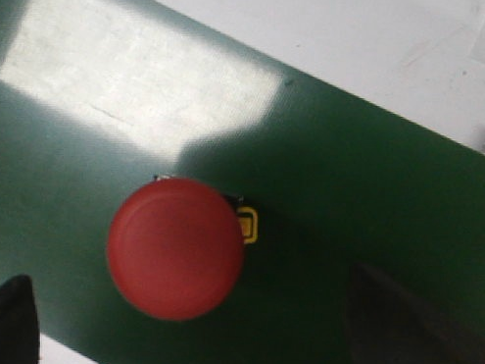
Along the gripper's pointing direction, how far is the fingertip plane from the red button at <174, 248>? Roughly 1.2 cm.
